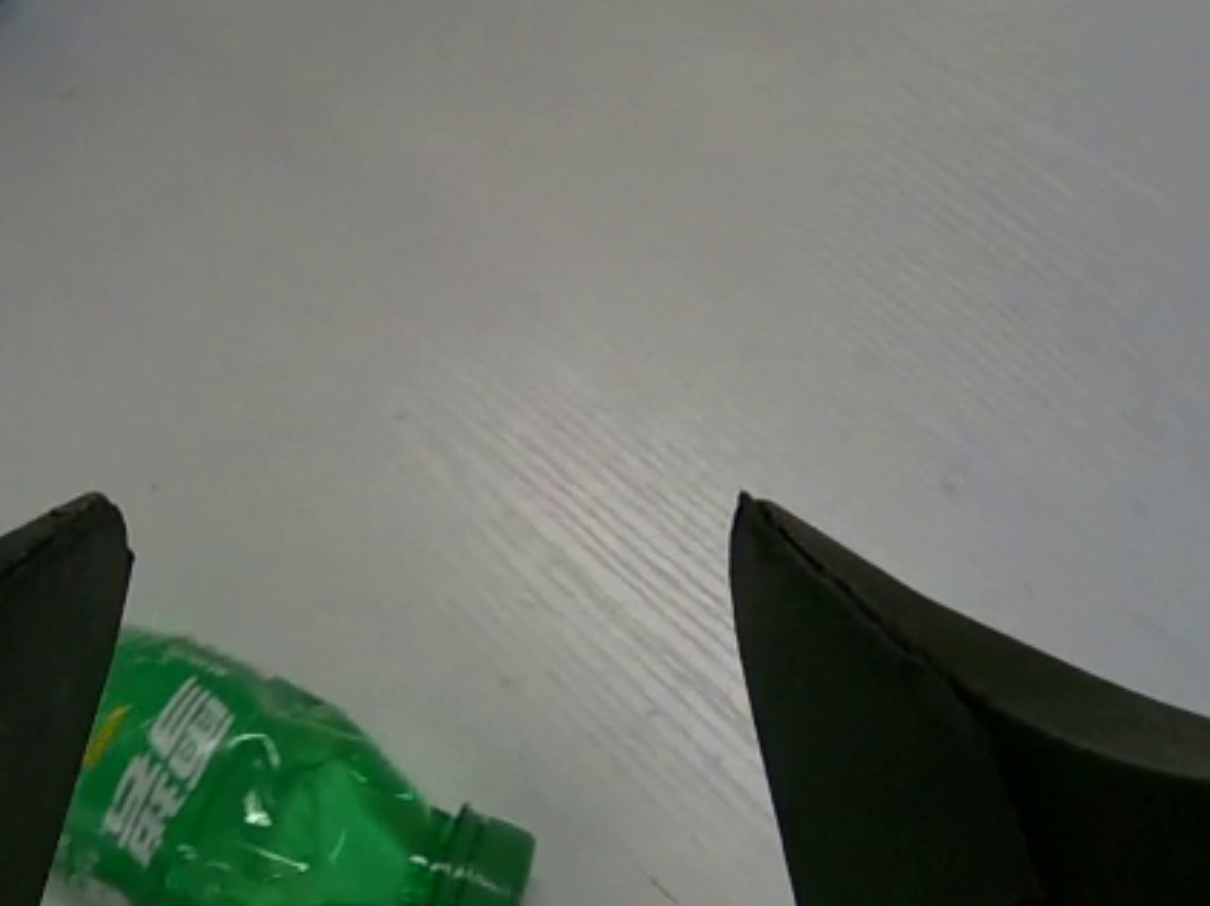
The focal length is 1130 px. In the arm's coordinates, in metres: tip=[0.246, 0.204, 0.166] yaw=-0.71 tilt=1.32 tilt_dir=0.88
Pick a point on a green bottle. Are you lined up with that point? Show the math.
Green bottle: at (242, 827)
Going straight down, the gripper lands at: (492, 708)
Error right in the picture: about -0.049 m
Error up in the picture: about -0.032 m
Picture right, in the arm's axes = (cos(yaw), sin(yaw)) = (cos(-0.71), sin(-0.71)) = (0.758, -0.652)
Picture up, in the arm's axes = (-sin(yaw), cos(yaw)) = (0.652, 0.758)
Move = error right * picture right + error up * picture up = -0.049 * (0.758, -0.652) + (-0.032) * (0.652, 0.758) = (-0.058, 0.008) m
New position = tip + move = (0.246, 0.204) + (-0.058, 0.008) = (0.188, 0.212) m
Distance to move = sqrt((-0.058)^2 + 0.008^2) = 0.059 m
Lined up (within 0.02 m)? 0.059 >= 0.02, so no
